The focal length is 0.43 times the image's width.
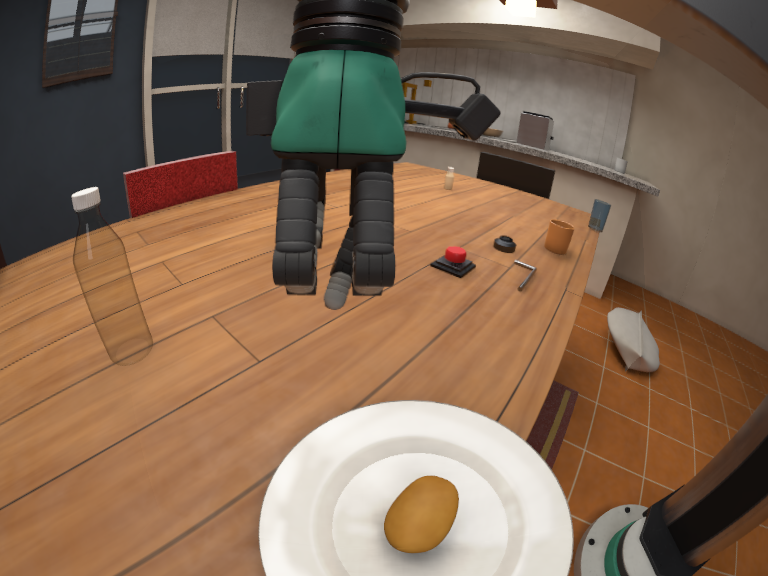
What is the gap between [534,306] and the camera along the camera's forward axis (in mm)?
545

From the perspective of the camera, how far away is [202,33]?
81.57 inches

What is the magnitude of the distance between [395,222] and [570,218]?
2.536 ft

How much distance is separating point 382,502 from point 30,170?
130.12 inches

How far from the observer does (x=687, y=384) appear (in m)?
1.364

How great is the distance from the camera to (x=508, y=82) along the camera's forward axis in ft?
8.437

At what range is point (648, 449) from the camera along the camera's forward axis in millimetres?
1026

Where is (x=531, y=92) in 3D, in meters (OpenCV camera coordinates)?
(1.360, -1.802, 2.483)

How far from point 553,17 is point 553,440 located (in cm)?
275.1

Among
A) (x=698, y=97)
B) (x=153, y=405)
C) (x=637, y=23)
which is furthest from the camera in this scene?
(x=698, y=97)

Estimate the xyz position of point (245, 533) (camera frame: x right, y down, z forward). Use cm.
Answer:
(-11.1, 19.8, 19.9)

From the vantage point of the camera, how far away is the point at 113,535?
157 mm

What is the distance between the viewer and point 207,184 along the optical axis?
3.198 feet

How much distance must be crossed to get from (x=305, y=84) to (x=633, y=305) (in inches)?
114.35

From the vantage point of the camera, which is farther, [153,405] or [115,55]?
[115,55]

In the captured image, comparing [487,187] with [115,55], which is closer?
[487,187]

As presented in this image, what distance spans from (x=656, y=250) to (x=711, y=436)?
185.8cm

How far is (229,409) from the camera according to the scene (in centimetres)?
30.9

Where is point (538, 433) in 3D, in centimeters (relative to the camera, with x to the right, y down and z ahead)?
(62.5, 58.8, 115.3)

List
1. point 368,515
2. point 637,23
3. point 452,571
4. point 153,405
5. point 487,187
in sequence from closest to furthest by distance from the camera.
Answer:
point 637,23 < point 452,571 < point 368,515 < point 153,405 < point 487,187

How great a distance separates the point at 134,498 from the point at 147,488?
0.69 inches

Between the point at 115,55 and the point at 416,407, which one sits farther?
the point at 115,55

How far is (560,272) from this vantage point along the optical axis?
0.684 m
